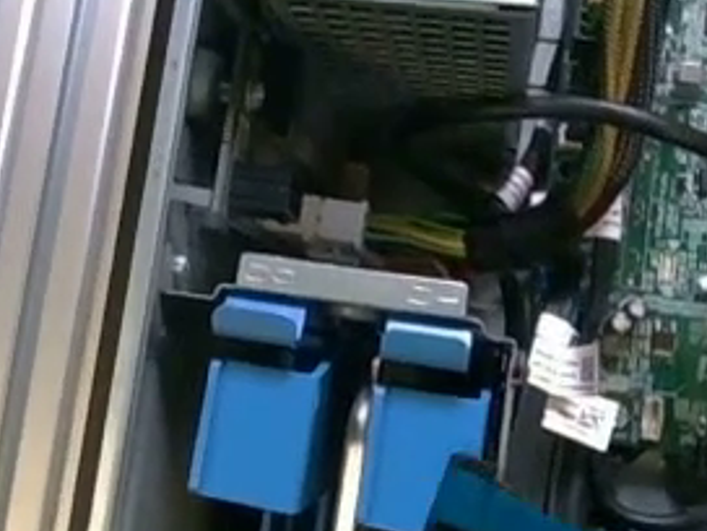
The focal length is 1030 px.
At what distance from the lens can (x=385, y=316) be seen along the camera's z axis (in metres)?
0.201

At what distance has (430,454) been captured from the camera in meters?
0.194

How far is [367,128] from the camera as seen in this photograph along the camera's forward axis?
298 millimetres

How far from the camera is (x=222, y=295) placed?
0.663ft

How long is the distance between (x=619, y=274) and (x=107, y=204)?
0.605ft

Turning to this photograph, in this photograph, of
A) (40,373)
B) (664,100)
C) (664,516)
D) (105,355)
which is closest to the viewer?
(105,355)

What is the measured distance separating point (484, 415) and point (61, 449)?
22.3cm

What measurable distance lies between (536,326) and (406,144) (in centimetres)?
5.9

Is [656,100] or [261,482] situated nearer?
[261,482]

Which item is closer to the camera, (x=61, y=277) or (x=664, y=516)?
(x=664, y=516)

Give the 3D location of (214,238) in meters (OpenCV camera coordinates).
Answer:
(-0.031, -0.006, 0.226)

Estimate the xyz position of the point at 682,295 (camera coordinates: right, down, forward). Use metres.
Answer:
(0.101, 0.009, 0.324)

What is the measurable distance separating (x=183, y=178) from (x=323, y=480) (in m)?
0.067

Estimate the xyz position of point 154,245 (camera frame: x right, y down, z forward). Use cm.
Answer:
(-3.7, -0.4, 19.1)

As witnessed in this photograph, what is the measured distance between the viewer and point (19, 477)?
0.369m

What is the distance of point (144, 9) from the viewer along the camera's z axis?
1.264 feet

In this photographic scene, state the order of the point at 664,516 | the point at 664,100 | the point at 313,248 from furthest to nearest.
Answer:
the point at 664,100, the point at 664,516, the point at 313,248

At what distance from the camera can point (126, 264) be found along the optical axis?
0.191 metres

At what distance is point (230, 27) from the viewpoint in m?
0.215

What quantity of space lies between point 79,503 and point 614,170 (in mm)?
150

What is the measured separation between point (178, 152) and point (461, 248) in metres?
0.091

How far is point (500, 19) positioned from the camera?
0.196 metres

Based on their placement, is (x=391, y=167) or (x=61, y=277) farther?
(x=61, y=277)
